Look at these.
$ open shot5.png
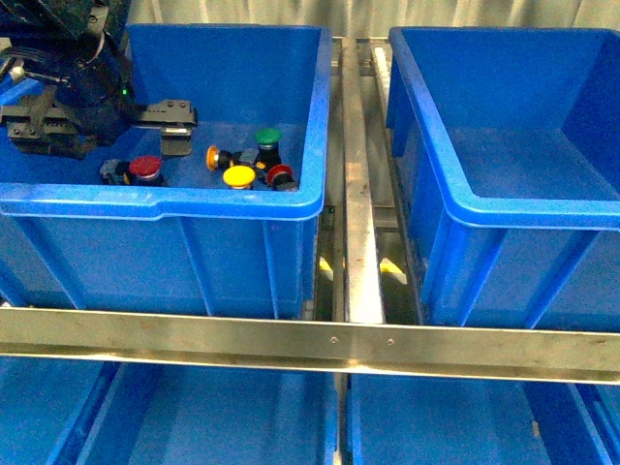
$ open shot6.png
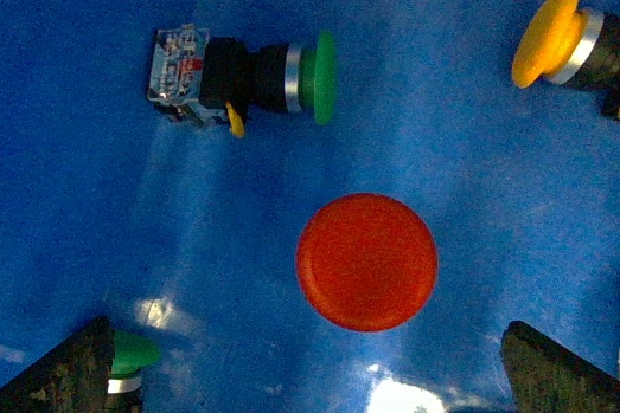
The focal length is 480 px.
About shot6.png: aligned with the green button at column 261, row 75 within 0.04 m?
yes
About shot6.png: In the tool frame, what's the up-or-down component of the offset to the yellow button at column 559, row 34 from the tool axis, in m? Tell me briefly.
A correction of 0.044 m up.
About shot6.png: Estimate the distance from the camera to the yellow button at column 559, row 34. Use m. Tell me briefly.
Estimated at 0.175 m.
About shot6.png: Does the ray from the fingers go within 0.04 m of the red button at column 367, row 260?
yes
